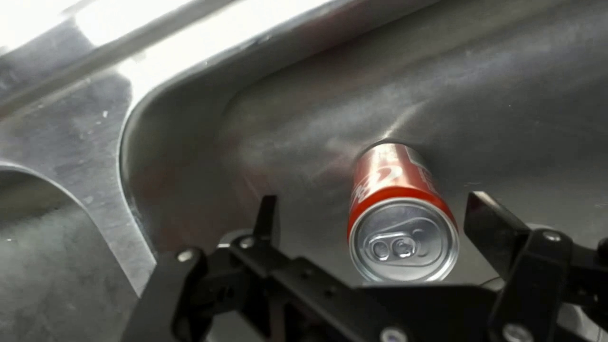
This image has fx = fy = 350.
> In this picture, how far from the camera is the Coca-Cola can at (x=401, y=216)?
6.8 inches
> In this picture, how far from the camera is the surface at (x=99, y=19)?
5.5 inches
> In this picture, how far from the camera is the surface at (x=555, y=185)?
10.0 inches
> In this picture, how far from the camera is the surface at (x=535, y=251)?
4.0 inches
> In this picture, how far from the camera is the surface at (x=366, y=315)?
3.0 inches
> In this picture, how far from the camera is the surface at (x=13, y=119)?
6.5 inches
